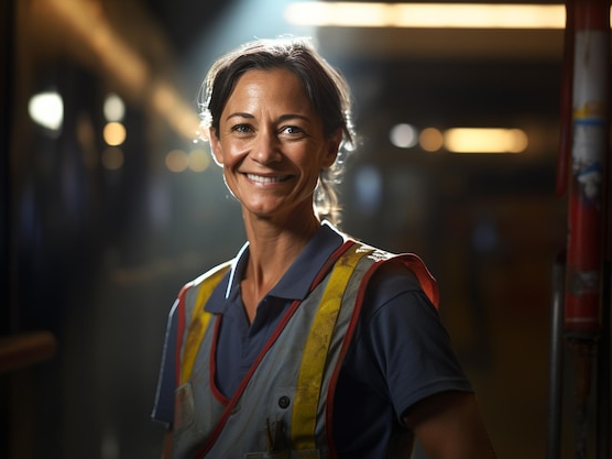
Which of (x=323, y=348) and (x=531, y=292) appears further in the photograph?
(x=531, y=292)

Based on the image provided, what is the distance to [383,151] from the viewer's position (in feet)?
10.6

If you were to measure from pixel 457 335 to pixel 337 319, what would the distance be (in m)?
2.89

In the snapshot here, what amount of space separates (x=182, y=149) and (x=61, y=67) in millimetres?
578

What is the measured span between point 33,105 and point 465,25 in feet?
4.28

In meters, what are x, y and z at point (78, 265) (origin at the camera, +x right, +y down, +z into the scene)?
(-0.65, 0.10, 2.28)

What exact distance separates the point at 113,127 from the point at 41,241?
631mm

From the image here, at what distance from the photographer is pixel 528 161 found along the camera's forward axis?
372cm

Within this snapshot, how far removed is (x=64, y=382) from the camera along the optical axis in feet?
7.73

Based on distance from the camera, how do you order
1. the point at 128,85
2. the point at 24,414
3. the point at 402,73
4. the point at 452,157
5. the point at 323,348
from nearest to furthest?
the point at 323,348 → the point at 24,414 → the point at 128,85 → the point at 402,73 → the point at 452,157

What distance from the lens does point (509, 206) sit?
152 inches

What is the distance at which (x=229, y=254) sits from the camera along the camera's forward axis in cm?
239

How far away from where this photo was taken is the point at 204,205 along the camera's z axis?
247cm

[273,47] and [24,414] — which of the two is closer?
[273,47]

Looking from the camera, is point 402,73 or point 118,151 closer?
point 118,151

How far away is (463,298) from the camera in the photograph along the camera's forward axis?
12.1 feet

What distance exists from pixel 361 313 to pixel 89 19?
1873 mm

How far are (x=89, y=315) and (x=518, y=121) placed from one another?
6.96ft

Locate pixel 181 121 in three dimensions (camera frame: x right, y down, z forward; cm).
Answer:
(-42, -36, 268)

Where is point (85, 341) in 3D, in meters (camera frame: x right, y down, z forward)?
(-0.65, 0.33, 2.34)

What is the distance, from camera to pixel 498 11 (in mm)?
2160

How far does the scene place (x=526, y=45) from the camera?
10.3ft

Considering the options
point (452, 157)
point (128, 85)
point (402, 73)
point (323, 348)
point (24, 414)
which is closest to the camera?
point (323, 348)
